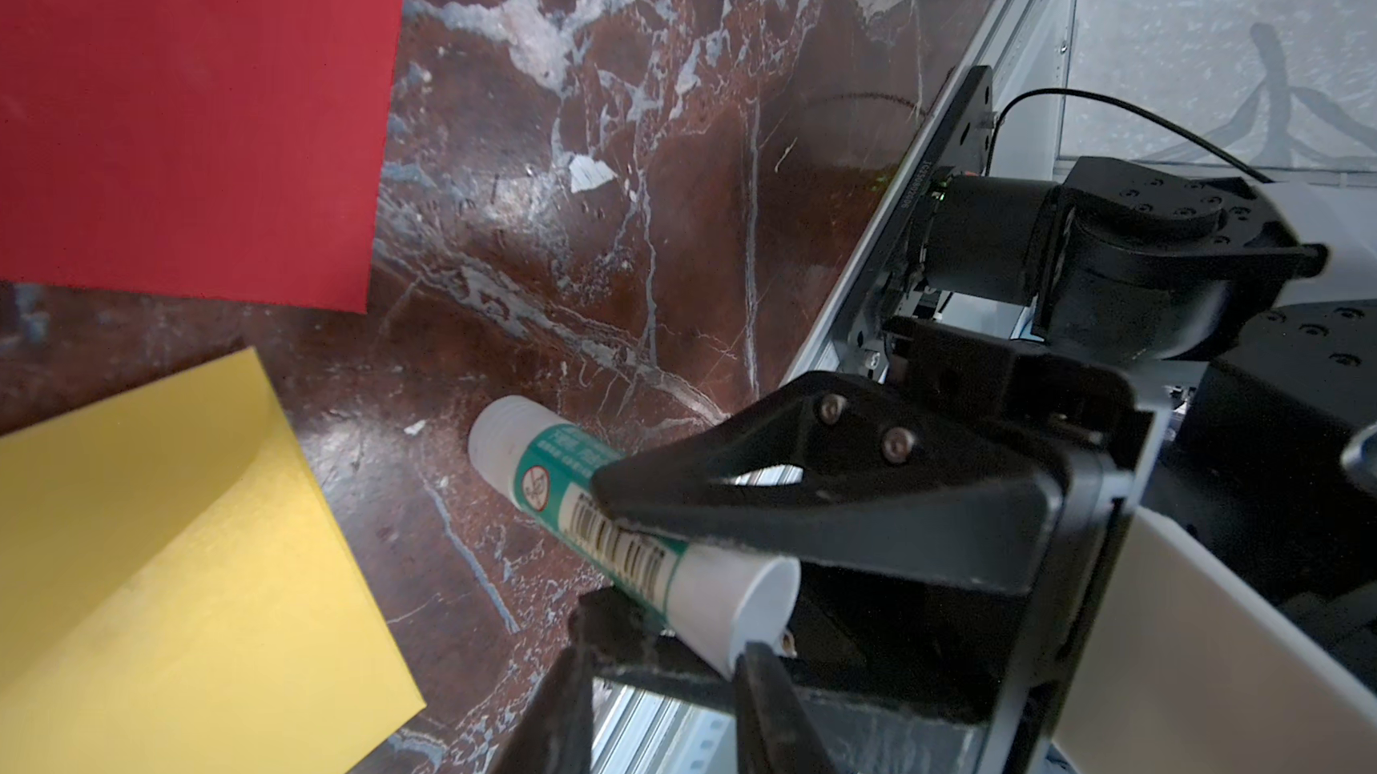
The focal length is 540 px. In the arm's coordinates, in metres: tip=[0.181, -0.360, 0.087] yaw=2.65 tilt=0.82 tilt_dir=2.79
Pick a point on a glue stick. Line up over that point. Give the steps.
Glue stick: at (545, 472)
Where the gripper would land: (654, 662)
Gap right in the picture ≈ 0.009 m (measured parallel to the ground, though from here the point appears left of the landing spot)
Gap up in the picture ≈ 0.016 m
Picture right, in the arm's axes = (cos(yaw), sin(yaw)) = (cos(2.65), sin(2.65)) = (-0.882, 0.472)
Picture up, in the arm's axes = (-sin(yaw), cos(yaw)) = (-0.472, -0.882)
Move = gap right × picture right + gap up × picture up = 0.009 × (-0.882, 0.472) + 0.016 × (-0.472, -0.882) = (-0.015, -0.010) m
Target = tip + move = (0.181, -0.360) + (-0.015, -0.010) = (0.166, -0.370) m
Length of the move = √((-0.015)² + (-0.010)²) = 0.018 m
Already lined up (within 0.02 m)? 0.018 < 0.02, so yes
